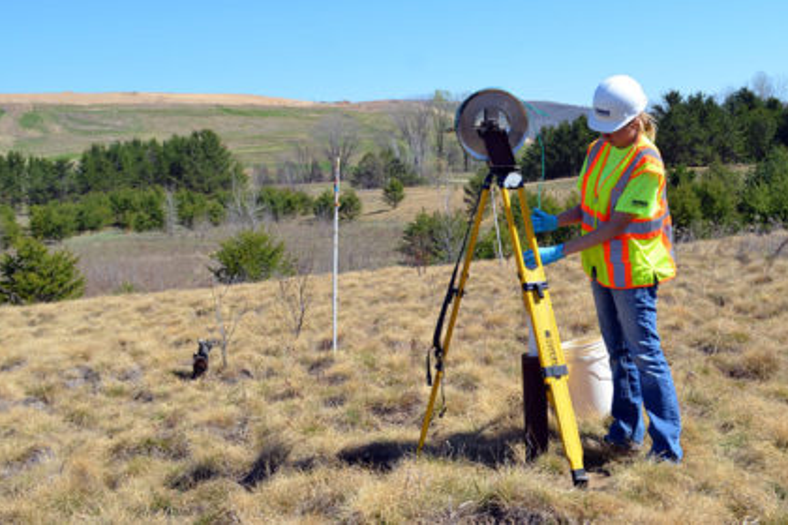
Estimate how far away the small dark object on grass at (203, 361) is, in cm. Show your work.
Edge pixels: (204, 339), (198, 378)
Physical size: about 34.6 cm
Size in pixels = sqrt((204 - 198)^2 + (378 - 339)^2) = 39 px
Focal length: about 660 px
Depth = focal length * physical size / size in pixels = 660 * 34.6 / 39 = 585.5 cm
